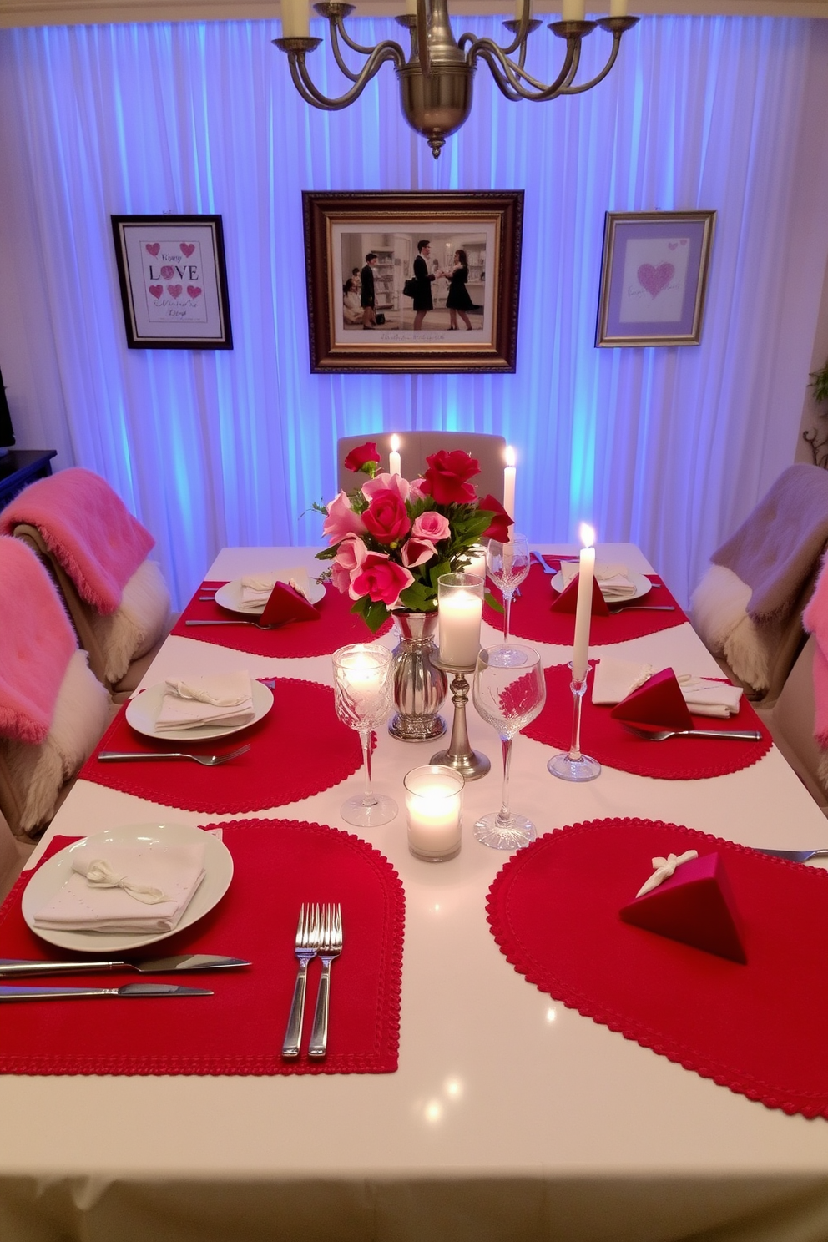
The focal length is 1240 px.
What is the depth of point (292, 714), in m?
1.760
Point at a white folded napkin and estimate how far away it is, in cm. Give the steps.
Position in the image: (125, 888)
Edge pixels: (35, 916), (204, 870)
Apparent size = √((204 - 35)² + (916 - 870)²) = 175 px
Physical size ≈ 19.0 cm
Depth = focal length × physical size / apparent size = 1240 × 19.0 / 175 = 134.6 cm
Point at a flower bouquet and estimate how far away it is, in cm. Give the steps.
Position in the image: (406, 532)
Edge pixels: (334, 584), (478, 472)
Apparent size = √((478 - 334)² + (584 - 472)²) = 182 px
Physical size ≈ 23.0 cm
Depth = focal length × physical size / apparent size = 1240 × 23.0 / 182 = 156.7 cm
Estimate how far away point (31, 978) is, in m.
1.272
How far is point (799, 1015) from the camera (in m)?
1.204
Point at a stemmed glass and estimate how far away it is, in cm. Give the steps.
Position in the image: (509, 715)
Edge pixels: (504, 847), (512, 643)
Apparent size = √((512 - 504)² + (847 - 643)²) = 204 px
Physical size ≈ 23.4 cm
Depth = focal length × physical size / apparent size = 1240 × 23.4 / 204 = 142.2 cm
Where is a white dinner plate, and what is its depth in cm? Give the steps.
Position in the image: (128, 836)
Edge pixels: (24, 913), (229, 855)
Apparent size = √((229 - 24)² + (913 - 855)²) = 213 px
Physical size ≈ 23.6 cm
Depth = focal length × physical size / apparent size = 1240 × 23.6 / 213 = 137.4 cm
